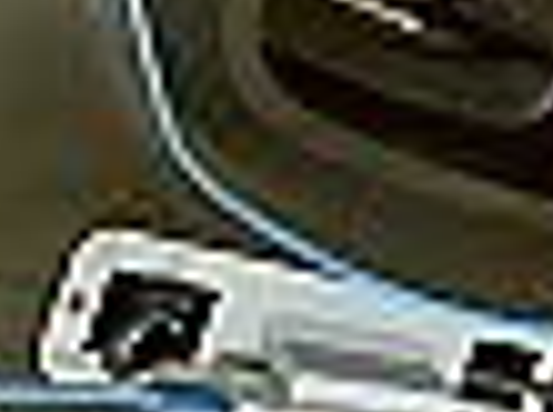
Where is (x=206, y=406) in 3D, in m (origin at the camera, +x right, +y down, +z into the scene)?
(-0.023, 0.063, 0.292)

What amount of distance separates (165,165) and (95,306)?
50 mm

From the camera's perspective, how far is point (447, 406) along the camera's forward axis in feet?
1.09

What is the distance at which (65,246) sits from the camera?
0.28 metres

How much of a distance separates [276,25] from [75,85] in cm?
9.1

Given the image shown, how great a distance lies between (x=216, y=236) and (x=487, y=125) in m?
0.14

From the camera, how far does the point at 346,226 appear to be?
1.060 feet

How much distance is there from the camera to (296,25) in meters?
0.33

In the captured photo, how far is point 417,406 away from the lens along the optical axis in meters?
0.33

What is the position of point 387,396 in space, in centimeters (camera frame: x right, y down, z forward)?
(3.8, 6.5, 31.9)

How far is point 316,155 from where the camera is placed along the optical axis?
30.4 cm

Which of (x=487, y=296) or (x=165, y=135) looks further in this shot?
(x=487, y=296)

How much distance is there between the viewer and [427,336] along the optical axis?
0.36 meters

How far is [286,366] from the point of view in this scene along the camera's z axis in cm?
31.0

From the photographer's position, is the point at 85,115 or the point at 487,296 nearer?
the point at 85,115

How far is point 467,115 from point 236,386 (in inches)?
6.07

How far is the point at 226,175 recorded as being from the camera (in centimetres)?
29.3

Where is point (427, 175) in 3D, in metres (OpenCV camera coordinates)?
(0.049, -0.010, 0.299)

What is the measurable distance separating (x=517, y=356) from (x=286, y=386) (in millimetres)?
123

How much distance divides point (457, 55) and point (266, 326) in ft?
0.44
